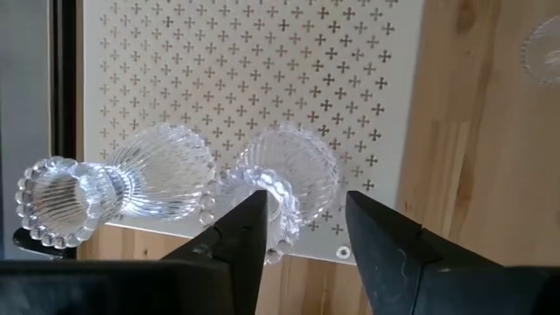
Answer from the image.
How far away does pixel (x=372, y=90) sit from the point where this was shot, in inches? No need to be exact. I'd say 7 in.
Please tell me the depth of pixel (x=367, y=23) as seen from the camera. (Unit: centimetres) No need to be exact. Roughly 17 cm.
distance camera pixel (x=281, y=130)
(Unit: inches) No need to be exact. Looks like 7 in.
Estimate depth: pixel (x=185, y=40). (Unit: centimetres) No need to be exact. Its depth is about 19 cm.
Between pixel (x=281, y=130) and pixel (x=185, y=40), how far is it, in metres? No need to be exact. About 0.09 m apart.
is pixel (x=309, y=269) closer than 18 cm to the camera no
